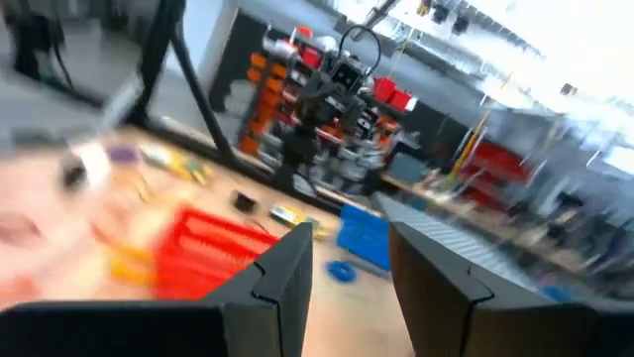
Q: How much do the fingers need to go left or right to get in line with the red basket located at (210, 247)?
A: 14.7 cm to the left.
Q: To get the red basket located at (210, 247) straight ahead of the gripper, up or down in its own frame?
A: Down.
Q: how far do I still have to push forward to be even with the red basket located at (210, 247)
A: 25.0 cm.
